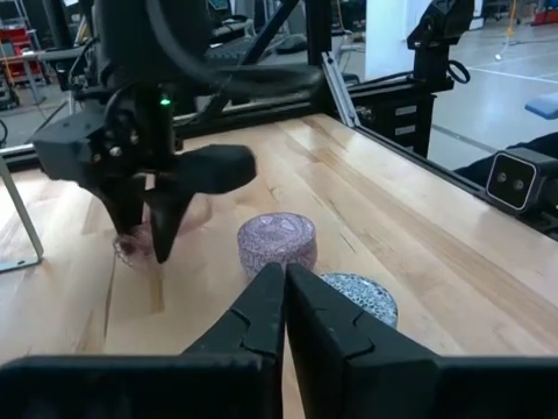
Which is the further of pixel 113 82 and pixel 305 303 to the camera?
pixel 113 82

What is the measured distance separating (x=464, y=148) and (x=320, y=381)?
94.33 inches

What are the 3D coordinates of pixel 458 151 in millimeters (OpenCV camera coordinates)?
(988, -318, 2159)

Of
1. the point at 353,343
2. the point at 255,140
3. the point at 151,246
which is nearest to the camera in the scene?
the point at 353,343

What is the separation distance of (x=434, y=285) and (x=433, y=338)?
2.06 inches

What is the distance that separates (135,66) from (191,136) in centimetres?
46.5

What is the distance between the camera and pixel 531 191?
33.4 centimetres

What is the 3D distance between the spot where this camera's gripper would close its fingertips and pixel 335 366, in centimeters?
4.8

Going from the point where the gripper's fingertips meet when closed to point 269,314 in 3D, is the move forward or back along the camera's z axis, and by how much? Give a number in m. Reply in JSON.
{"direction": "back", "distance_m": 0.038}

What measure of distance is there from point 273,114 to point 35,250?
475mm

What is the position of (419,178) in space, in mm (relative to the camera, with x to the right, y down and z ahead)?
(160, -35, 445)

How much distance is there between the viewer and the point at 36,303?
301 mm

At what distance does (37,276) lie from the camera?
1.098 feet

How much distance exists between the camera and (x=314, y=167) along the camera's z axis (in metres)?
0.51

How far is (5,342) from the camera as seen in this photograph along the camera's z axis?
0.26 meters

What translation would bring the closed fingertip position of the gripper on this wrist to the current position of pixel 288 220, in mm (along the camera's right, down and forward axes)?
(6, -11, 197)

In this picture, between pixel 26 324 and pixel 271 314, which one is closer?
pixel 271 314

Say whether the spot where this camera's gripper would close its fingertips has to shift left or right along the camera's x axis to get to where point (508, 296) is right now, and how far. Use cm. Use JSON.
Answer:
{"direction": "right", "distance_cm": 15.8}

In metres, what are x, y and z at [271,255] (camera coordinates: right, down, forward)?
(-0.006, 0.033, 0.274)

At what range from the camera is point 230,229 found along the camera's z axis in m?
0.38

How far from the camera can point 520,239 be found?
32.9cm

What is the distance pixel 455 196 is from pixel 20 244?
0.47m

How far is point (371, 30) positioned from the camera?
3.30 metres

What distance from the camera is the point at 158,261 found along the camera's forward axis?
1.071ft

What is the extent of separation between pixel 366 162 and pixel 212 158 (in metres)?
0.29

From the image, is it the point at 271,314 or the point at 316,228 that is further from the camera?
the point at 316,228

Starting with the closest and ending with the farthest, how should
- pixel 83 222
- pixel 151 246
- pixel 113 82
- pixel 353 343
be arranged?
pixel 353 343 < pixel 113 82 < pixel 151 246 < pixel 83 222
